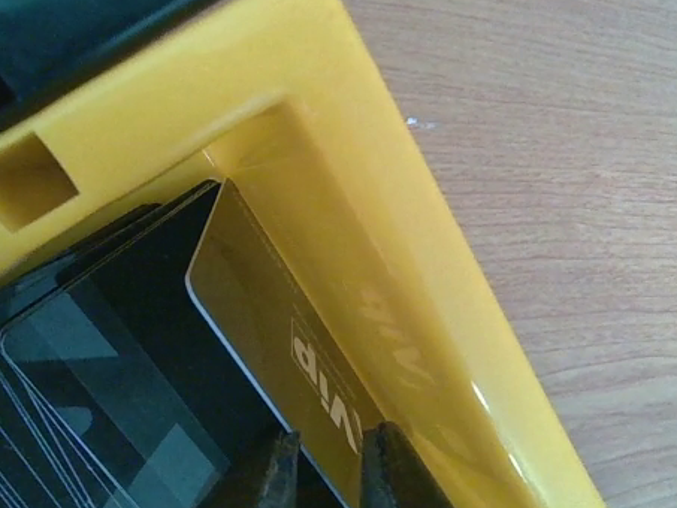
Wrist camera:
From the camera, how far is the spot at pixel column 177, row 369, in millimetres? approximately 111 mm
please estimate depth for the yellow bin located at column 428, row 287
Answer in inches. approximately 2.9 in
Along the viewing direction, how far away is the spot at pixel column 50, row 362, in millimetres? approximately 105 mm
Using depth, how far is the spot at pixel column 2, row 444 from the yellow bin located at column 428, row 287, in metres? approximately 0.087 m
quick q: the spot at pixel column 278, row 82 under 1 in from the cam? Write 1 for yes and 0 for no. 0
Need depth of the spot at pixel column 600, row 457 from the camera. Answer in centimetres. approximately 18.8 cm
